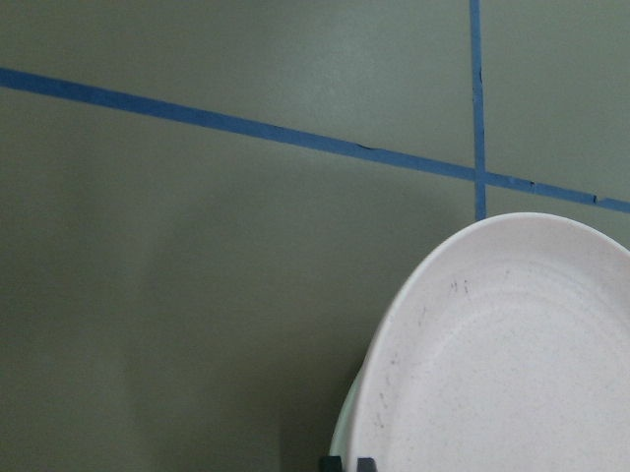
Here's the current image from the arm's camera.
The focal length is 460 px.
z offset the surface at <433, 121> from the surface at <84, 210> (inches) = 3.6
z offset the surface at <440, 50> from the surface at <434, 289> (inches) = 5.1
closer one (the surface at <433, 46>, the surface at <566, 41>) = surface at <433, 46>
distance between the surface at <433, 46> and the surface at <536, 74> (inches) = 3.8
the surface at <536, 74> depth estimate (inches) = 14.1
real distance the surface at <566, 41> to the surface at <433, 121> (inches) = 6.5
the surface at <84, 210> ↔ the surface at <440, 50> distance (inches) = 10.1
